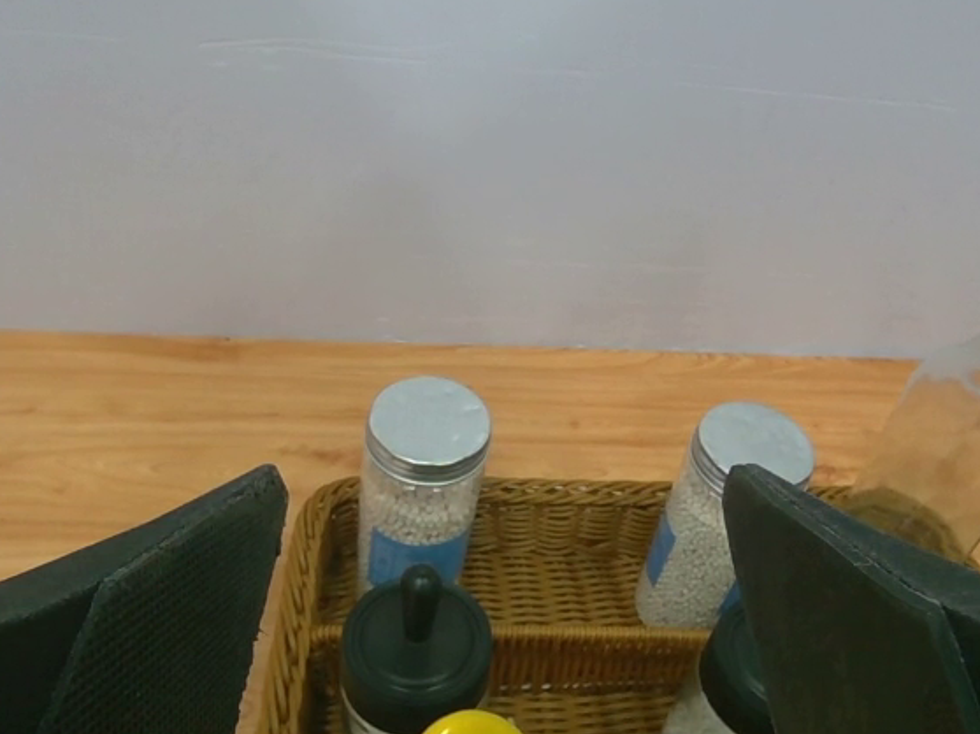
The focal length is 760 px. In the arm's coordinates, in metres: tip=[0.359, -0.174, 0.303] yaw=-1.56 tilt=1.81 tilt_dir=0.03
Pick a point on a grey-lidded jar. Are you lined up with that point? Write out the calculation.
Grey-lidded jar: at (427, 415)
Going straight down, the gripper lands at: (471, 714)
Offset right in the picture ≈ -0.027 m
Offset up in the picture ≈ 0.162 m
Picture right, in the arm's axes = (cos(yaw), sin(yaw)) = (cos(-1.56), sin(-1.56)) = (0.011, -1.000)
Picture up, in the arm's axes = (-sin(yaw), cos(yaw)) = (1.000, 0.011)
Move = offset right * picture right + offset up * picture up = -0.027 * (0.011, -1.000) + 0.162 * (1.000, 0.011) = (0.162, 0.029) m
Target = tip + move = (0.359, -0.174) + (0.162, 0.029) = (0.521, -0.145) m
Distance to move = sqrt(0.162^2 + 0.029^2) = 0.165 m
Lined up (within 0.02 m)? 0.165 >= 0.02, so no
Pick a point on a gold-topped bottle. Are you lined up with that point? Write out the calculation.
Gold-topped bottle: at (970, 432)
Going straight down, the gripper lands at: (471, 714)
Offset right in the picture ≈ 0.223 m
Offset up in the picture ≈ 0.160 m
Picture right, in the arm's axes = (cos(yaw), sin(yaw)) = (cos(-1.56), sin(-1.56)) = (0.011, -1.000)
Picture up, in the arm's axes = (-sin(yaw), cos(yaw)) = (1.000, 0.011)
Move = offset right * picture right + offset up * picture up = 0.223 * (0.011, -1.000) + 0.160 * (1.000, 0.011) = (0.162, -0.221) m
Target = tip + move = (0.359, -0.174) + (0.162, -0.221) = (0.521, -0.395) m
Distance to move = sqrt(0.162^2 + (-0.221)^2) = 0.274 m
Lined up (within 0.02 m)? 0.274 >= 0.02, so no
